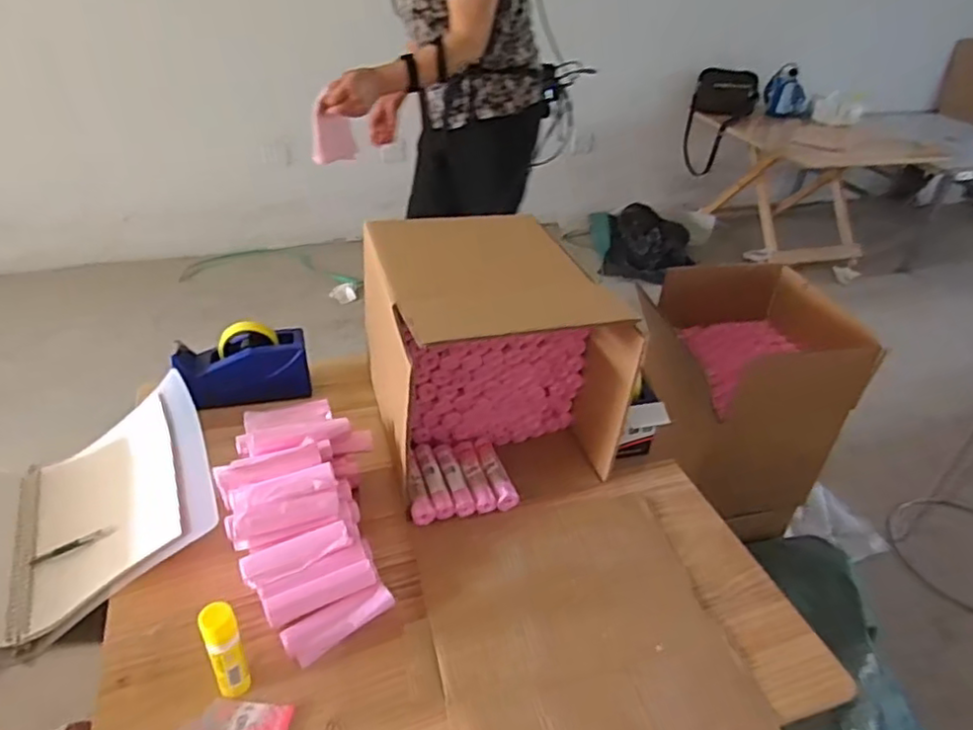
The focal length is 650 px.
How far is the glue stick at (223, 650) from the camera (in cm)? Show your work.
Endpoints: (210, 602), (240, 697)
Actual span ≈ 9.8 cm
Apparent span = sqrt((240 - 210)^2 + (697 - 602)^2) = 100 px
Distance from the camera = focal length * actual span / apparent span = 650 * 9.8 / 100 = 63.7 cm
